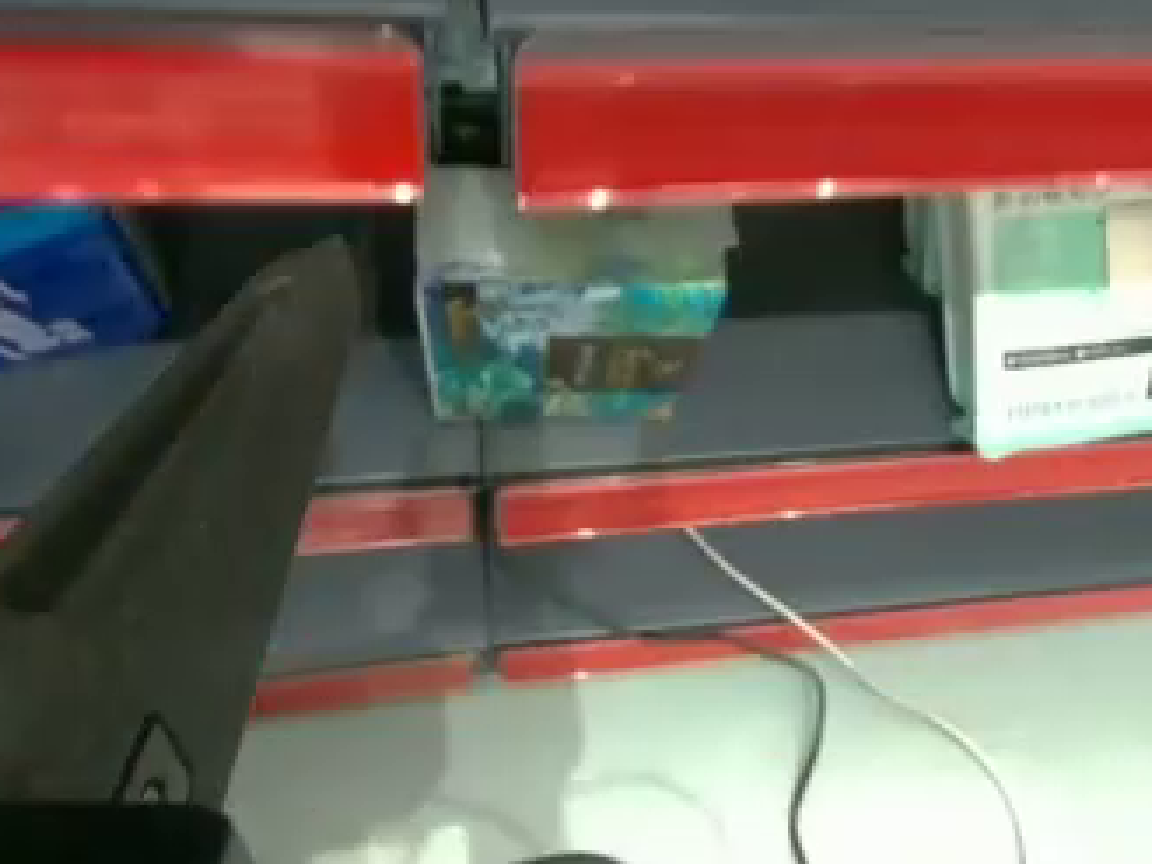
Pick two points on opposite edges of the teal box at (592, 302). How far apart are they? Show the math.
Actual size ≈ 13.7 cm
Edge pixels: (418, 291), (718, 310)
Size in pixels = √((718 - 418)² + (310 - 291)²) = 301 px
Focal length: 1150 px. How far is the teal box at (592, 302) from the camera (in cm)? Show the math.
Depth = focal length · actual size / size in pixels = 1150 · 13.7 / 301 = 52.3 cm
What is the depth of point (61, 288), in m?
0.578
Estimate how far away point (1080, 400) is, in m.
0.702
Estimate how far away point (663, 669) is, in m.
1.077
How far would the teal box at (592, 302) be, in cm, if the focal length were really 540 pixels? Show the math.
Depth = focal length · actual size / size in pixels = 540 · 13.7 / 301 = 24.6 cm
